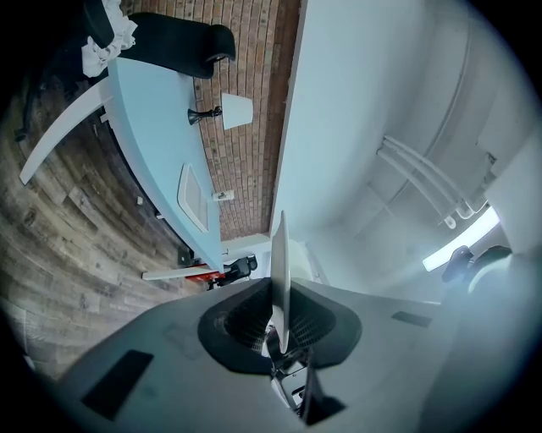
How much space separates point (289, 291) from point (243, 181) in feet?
4.47

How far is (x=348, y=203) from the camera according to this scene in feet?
7.10

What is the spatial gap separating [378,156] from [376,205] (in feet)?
2.64

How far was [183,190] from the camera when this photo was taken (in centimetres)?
41.4

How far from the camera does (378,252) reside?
201.0 cm

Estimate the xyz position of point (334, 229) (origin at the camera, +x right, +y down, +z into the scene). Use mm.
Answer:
(1329, 277, 2585)

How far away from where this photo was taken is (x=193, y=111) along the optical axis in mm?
536

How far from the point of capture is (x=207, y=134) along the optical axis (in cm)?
85.2

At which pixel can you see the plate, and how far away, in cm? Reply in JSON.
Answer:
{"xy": [279, 278], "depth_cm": 9.6}

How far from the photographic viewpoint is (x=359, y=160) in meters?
1.39

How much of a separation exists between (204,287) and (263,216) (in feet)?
5.92

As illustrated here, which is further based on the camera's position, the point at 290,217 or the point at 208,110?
the point at 290,217

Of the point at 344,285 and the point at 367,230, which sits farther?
the point at 367,230

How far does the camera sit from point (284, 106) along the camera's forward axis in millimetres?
861

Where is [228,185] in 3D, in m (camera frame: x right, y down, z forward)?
(-0.482, -0.336, 1.307)

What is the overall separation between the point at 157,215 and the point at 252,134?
1325 millimetres

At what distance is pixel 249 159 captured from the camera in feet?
3.81

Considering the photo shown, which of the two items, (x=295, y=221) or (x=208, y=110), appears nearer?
(x=208, y=110)
